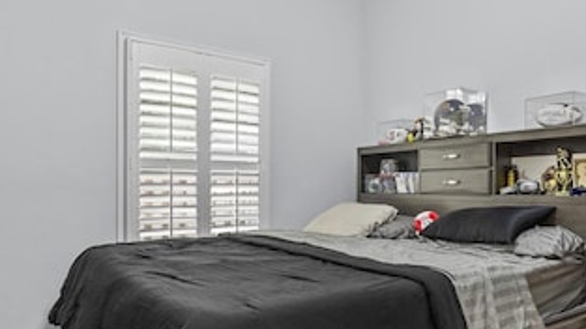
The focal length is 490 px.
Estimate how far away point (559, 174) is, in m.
2.95
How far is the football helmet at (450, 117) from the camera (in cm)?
360.7
